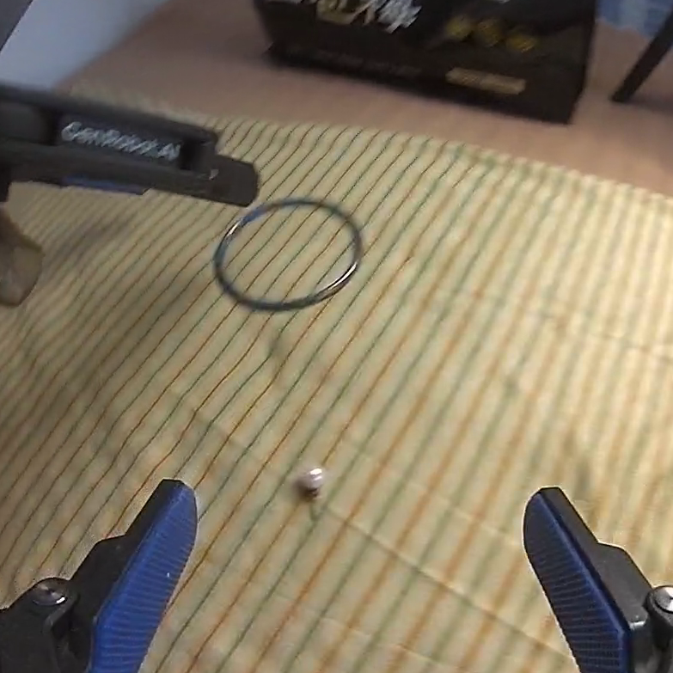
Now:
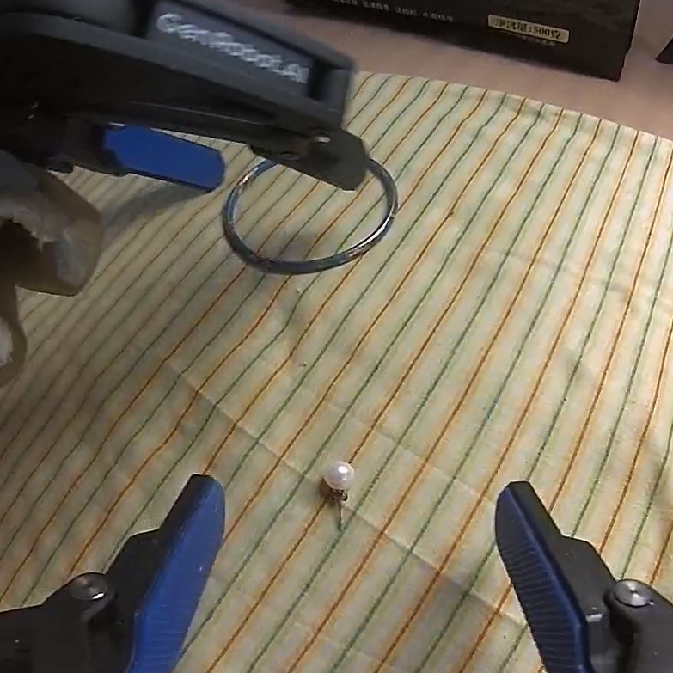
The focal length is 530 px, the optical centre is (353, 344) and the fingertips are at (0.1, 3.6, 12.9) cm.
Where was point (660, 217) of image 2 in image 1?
[595, 253]
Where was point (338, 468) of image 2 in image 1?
[312, 470]
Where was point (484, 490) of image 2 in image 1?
[432, 487]
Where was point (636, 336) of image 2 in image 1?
[566, 358]
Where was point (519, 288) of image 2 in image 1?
[465, 319]
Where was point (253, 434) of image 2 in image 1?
[243, 445]
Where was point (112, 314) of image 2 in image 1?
[122, 346]
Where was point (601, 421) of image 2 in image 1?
[532, 430]
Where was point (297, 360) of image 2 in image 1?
[279, 384]
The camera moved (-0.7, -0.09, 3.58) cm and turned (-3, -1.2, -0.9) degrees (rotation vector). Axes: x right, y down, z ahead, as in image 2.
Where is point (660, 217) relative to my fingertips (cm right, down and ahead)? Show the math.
Same point in image 1: (595, 253)
Lens distortion: too large to triangulate
Depth by eye ≈ 18.5 cm
Right of the camera ≈ 12.5 cm
Down from the camera ≈ -5.2 cm
Offset = (right, down, depth) − fingertips = (12.5, -5.2, 18.5) − (0.1, 3.6, 12.9) = (12.4, -8.8, 5.6) cm
Is that point where the fingertips would close? no
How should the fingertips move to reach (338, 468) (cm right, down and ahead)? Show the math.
Same point in image 1: (312, 470)
Lens distortion: small
Corrected for the turn = (312, 470) rotated by (3, 1.2, 0.9) degrees = (322, 440)
Parallax in y = 440 − 468 = -28 px
Pixels from centre = 440 − 344 = 96 px
Depth = (focal length × move down − pixels from centre × move ahead) ÷ parallax = (530 × (-0.09) − 96 × 3.58) ÷ (-28) = (-47.7 − 343.68) ÷ (-28) = -391.38 ÷ (-28) = 14.0 cm
Right of the camera = (x − centre x) × depth ÷ focal length = (338 − 353) × 14.0 ÷ 530 = -0.4 cm
Down from the camera = (y − centre y) × depth ÷ focal length = (468 − 344) × 14.0 ÷ 530 = 3.3 cm
Offset = (right, down, depth) − fingertips = (-0.4, 3.3, 14.0) − (0.1, 3.6, 12.9) = (-0.5, -0.3, 1.1) cm
Is that point where the fingertips would close? maybe
